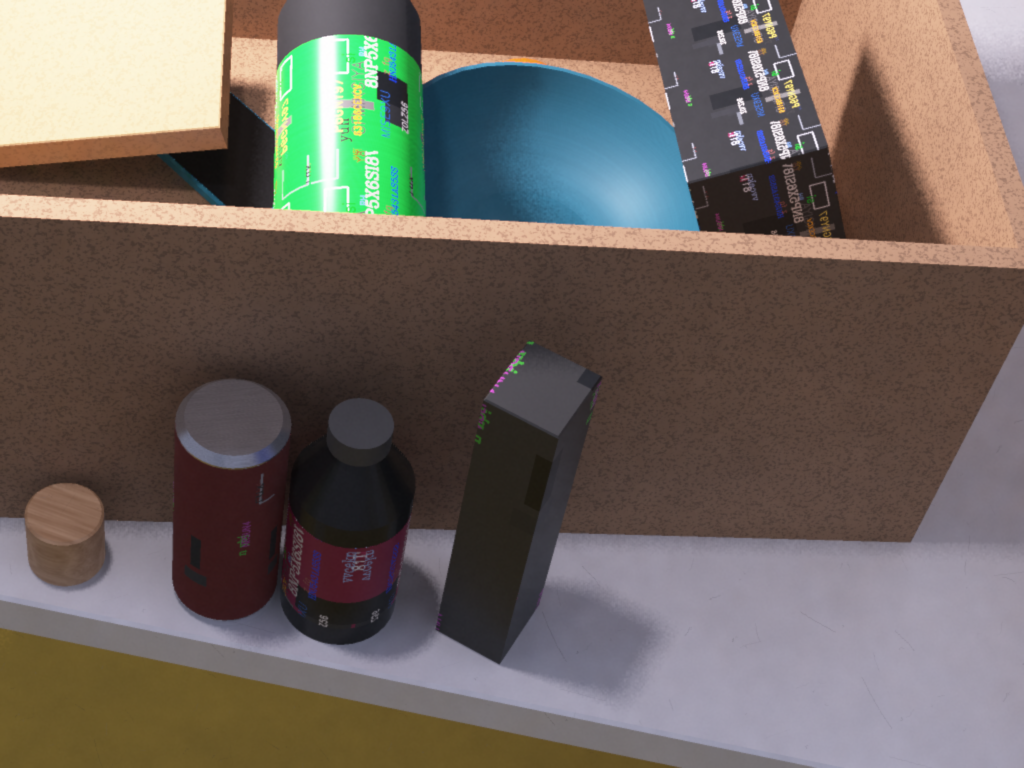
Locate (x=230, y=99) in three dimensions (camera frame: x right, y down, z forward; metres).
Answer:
(-0.176, -0.177, 1.200)

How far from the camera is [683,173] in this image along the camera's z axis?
108.9 centimetres

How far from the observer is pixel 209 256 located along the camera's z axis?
853 millimetres

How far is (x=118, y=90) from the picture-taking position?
1.12m

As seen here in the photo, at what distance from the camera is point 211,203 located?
1.15m

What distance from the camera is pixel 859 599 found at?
3.394ft

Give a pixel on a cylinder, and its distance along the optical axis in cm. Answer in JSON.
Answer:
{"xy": [65, 534], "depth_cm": 94.2}

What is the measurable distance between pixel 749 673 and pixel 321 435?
25.3cm

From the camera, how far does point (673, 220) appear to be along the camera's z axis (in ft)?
3.55

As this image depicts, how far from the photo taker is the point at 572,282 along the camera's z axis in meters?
0.88

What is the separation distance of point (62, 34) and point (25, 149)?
81 millimetres

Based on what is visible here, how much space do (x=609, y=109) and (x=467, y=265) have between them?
277 mm

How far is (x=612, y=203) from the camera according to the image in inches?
43.70

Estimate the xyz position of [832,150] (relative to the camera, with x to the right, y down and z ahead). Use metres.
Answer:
(0.198, -0.144, 1.186)

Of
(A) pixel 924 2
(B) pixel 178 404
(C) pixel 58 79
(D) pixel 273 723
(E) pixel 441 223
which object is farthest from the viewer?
(D) pixel 273 723

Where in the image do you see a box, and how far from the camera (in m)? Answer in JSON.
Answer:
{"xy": [515, 498], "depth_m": 0.878}

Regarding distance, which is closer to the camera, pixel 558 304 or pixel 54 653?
pixel 558 304

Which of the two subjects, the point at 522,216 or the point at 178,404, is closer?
the point at 178,404

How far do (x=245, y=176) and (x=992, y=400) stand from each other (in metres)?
0.47
